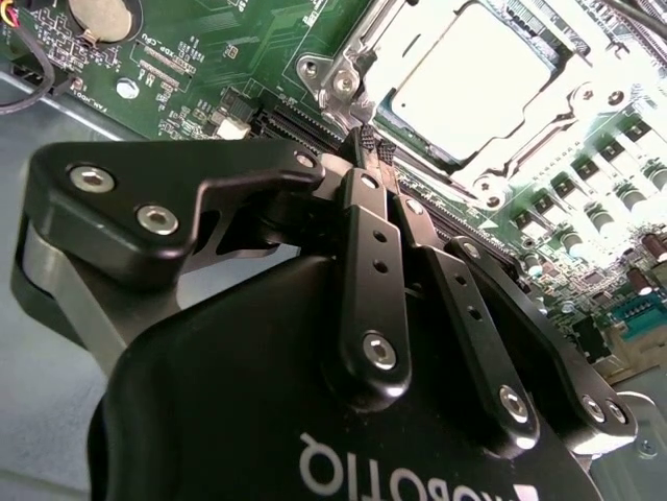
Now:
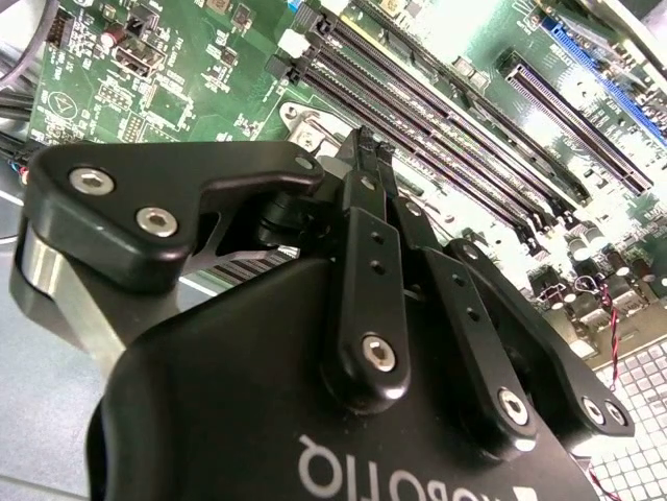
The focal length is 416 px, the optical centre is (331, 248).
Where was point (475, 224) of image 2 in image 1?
[649, 108]
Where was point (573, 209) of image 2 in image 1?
out of view
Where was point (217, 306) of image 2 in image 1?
on the gripper
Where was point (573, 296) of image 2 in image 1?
out of view
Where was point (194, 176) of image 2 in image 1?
on the gripper
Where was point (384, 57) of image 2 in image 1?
out of view
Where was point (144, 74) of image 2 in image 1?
out of view
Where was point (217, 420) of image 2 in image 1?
on the gripper
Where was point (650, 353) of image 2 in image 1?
out of view
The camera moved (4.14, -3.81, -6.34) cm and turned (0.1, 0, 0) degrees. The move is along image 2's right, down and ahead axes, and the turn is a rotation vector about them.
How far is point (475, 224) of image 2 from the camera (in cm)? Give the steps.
Same point in image 1: (649, 108)
Lens distortion: small
Corrected for the turn = (649, 108) rotated by (-0.1, 0, 0) degrees = (649, 109)
Disparity in x = 649 − 475 = 174 px
Pixels from centre = 649 − 331 = 318 px
Depth = (focal length × move right − pixels from centre × move ahead) / disparity = (416 × 4.14 − 318 × (-6.34)) / 174 = (1722.24 − (-2016.12)) / 174 = 3738.36 / 174 = 21.5 cm
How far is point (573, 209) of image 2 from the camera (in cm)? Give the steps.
Same point in image 1: out of view, so can't triangulate
Estimated depth ≈ 18.5 cm
